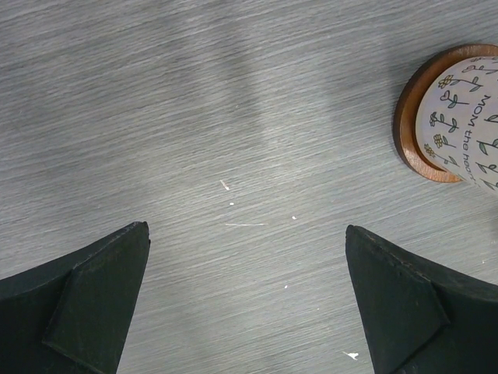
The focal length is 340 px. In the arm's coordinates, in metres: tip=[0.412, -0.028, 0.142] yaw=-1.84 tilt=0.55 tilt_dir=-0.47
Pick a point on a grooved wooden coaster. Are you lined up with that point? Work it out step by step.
Grooved wooden coaster: at (468, 51)
Where the gripper would land: (229, 160)
Offset right in the image ~ 0.177 m
Offset up in the image ~ 0.081 m
Image right, in the arm's axes = (cos(yaw), sin(yaw)) = (cos(-1.84), sin(-1.84)) = (-0.266, -0.964)
Image up, in the arm's axes = (-sin(yaw), cos(yaw)) = (0.964, -0.266)
Move = offset right * image right + offset up * image up = 0.177 * (-0.266, -0.964) + 0.081 * (0.964, -0.266) = (0.031, -0.192) m
Target = tip + move = (0.412, -0.028) + (0.031, -0.192) = (0.443, -0.220) m
Length of the move = sqrt(0.031**2 + (-0.192)**2) = 0.194 m
Lined up (within 0.02 m)? 0.194 >= 0.02, so no
